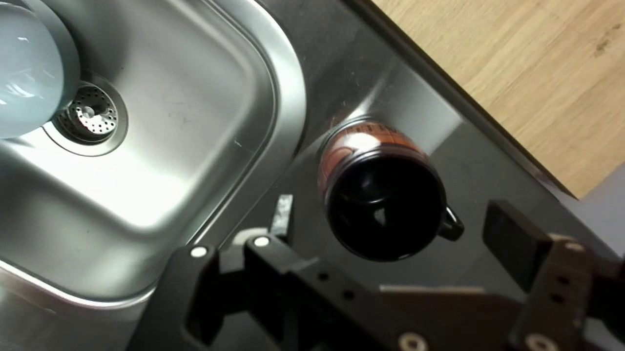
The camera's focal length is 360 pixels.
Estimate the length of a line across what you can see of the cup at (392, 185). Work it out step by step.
True size ≈ 8.0 cm
Edges: (324, 205), (437, 173)
Size in the image = √((437 - 324)² + (205 - 173)²) = 117 px
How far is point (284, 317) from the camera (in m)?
0.100
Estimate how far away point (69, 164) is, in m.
0.491
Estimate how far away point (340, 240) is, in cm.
25.7
